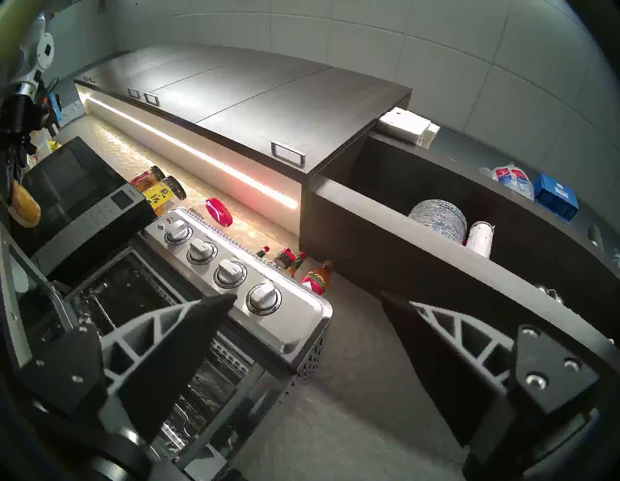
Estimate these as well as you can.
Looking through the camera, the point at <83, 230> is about 0.383m away.
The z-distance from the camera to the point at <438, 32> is 1.234m.
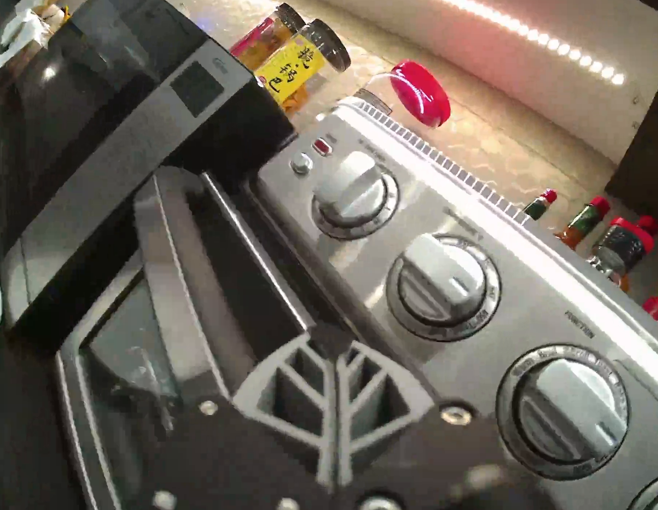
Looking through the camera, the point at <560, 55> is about 0.415m away.
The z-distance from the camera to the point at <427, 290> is 0.151m.
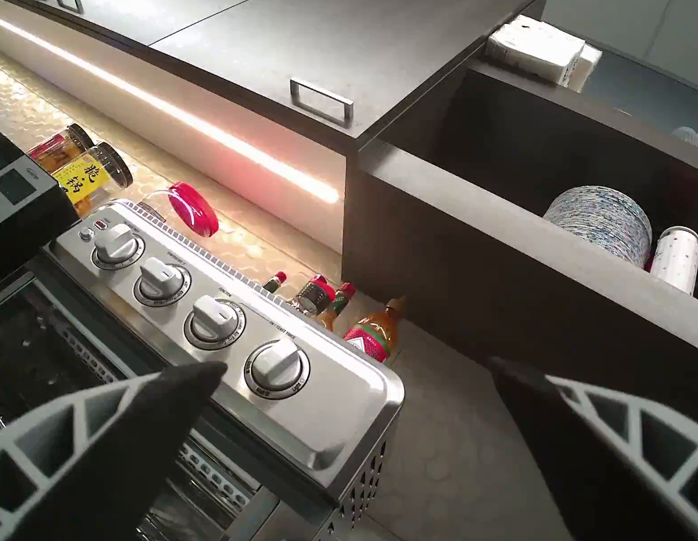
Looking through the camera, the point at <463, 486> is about 0.638m away.
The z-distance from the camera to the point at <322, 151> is 0.659m.
